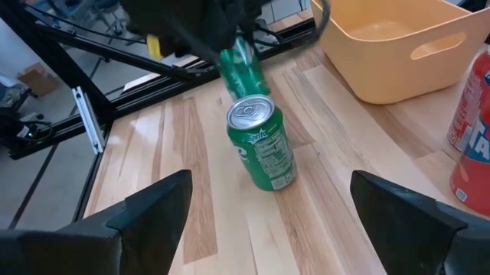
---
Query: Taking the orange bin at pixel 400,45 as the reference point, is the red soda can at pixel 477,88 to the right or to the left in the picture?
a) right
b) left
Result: a
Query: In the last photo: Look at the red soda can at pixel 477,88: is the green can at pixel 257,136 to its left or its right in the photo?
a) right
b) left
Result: b
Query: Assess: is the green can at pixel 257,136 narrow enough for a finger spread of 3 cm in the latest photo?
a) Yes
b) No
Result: b
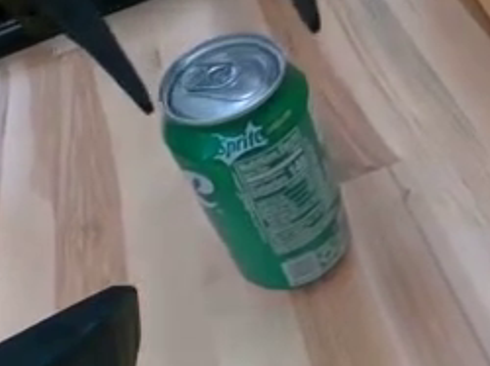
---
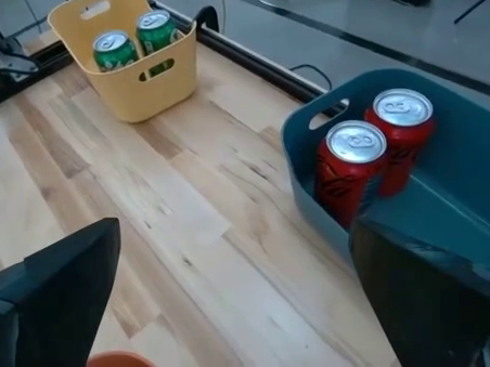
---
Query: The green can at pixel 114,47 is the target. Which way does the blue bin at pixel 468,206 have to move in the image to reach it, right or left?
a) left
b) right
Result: a
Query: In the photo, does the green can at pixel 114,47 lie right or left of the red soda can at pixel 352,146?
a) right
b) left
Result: b
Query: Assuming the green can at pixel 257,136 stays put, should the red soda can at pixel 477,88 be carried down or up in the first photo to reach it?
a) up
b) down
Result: b
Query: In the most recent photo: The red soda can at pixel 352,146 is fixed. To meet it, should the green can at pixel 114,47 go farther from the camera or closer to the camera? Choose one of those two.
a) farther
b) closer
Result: b
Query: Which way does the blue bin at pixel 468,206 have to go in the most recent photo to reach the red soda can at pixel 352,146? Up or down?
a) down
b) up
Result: b
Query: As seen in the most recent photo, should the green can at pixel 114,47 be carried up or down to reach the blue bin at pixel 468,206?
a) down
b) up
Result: a
